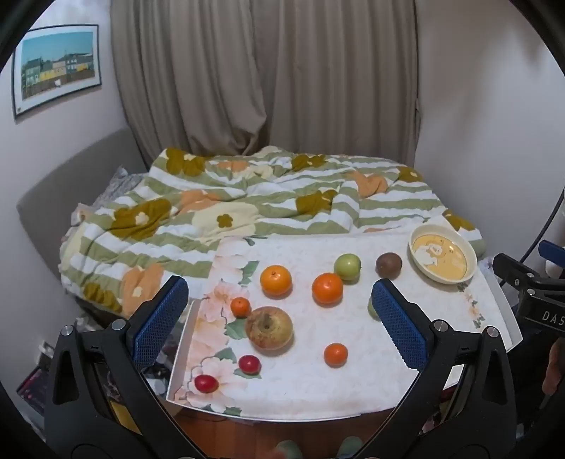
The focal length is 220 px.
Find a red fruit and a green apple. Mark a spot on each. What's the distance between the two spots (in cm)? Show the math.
Red fruit: pixel (204, 383), depth: about 23.7 cm
Green apple: pixel (348, 263), depth: about 39.2 cm
Offset across the image: about 28.8 cm
Depth offset = 39.2 - 23.7 = 15.5 cm
Total distance = sqrt(offset across the image^2 + depth offset^2) = sqrt(28.8^2 + 15.5^2) = 32.7 cm
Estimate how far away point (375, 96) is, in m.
1.254
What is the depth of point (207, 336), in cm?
32.3
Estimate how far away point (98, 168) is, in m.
0.962
